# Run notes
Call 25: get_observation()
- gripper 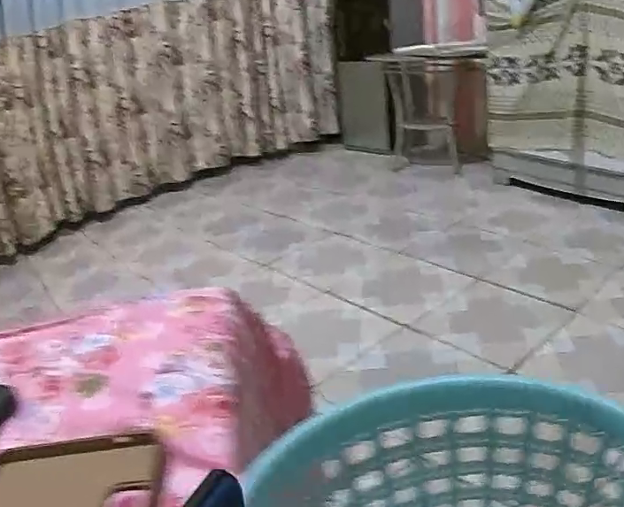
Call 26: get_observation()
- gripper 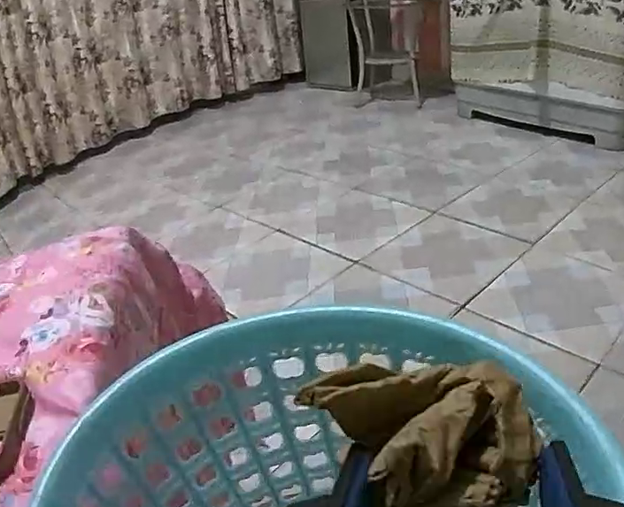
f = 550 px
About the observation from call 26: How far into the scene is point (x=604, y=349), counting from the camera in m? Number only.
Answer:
0.88
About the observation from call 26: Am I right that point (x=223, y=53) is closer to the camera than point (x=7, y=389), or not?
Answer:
no
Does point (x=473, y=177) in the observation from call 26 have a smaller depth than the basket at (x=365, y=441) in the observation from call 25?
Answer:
no
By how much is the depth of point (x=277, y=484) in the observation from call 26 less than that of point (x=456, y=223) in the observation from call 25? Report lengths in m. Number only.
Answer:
1.51
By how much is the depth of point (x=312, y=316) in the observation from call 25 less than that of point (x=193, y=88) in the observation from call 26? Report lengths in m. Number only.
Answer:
1.34
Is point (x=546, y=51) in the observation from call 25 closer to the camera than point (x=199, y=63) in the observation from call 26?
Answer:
yes
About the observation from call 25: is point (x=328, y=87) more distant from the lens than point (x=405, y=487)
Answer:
yes
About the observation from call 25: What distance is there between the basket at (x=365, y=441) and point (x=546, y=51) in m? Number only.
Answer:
1.87
